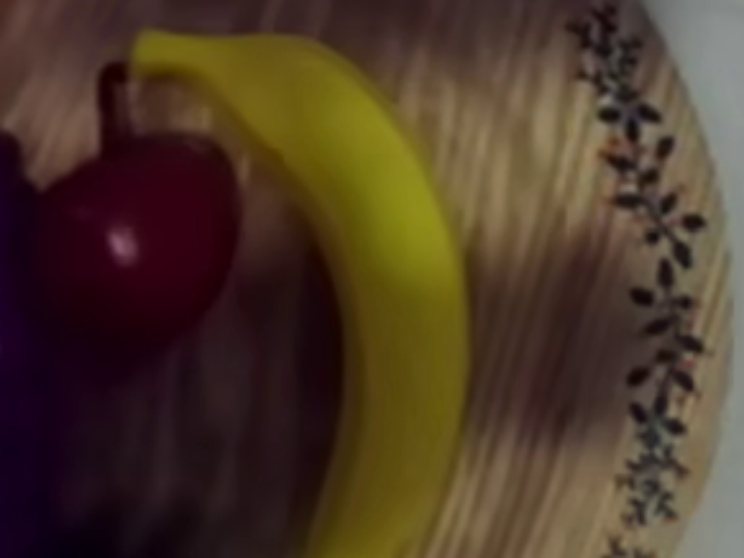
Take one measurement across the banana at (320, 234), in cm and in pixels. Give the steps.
Actual size ≈ 12.7 cm
Edges: (253, 36), (423, 535)
Apparent size = √((423 − 253)² + (535 − 36)²) = 527 px
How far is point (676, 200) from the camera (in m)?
0.265
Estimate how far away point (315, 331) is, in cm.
25.1
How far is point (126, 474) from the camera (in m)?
0.242
